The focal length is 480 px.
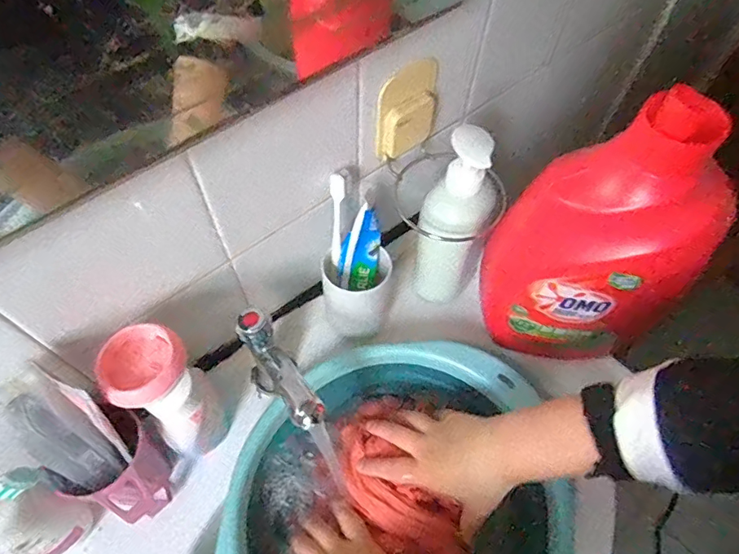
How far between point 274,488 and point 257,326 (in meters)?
0.170

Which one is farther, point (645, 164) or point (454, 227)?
point (454, 227)

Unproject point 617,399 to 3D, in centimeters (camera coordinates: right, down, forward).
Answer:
(17.6, 8.7, 34.5)

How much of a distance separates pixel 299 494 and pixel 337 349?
0.150 metres

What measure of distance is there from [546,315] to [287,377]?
24.8 centimetres

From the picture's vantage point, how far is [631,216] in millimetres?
341

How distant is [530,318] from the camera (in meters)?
0.468

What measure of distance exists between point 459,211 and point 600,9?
30.0cm

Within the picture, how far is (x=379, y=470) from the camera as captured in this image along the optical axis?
452mm

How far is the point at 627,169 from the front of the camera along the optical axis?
33.0 cm

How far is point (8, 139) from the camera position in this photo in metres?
0.499

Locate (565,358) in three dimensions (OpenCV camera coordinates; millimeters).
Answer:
(218, 90, 537)

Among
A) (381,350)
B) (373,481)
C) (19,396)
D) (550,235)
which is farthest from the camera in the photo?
(381,350)

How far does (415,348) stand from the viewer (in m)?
0.500

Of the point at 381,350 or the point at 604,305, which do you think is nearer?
the point at 604,305

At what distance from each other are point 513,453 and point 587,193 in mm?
207

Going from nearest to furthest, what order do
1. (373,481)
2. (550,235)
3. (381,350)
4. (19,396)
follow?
(19,396) → (550,235) → (373,481) → (381,350)

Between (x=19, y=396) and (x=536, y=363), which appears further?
(x=536, y=363)

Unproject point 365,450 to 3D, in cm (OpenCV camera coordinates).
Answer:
(-0.4, 17.2, 47.3)

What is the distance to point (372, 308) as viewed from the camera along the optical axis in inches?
19.24

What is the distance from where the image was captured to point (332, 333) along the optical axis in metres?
0.538

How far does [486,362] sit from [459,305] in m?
0.096

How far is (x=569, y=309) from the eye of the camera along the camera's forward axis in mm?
438
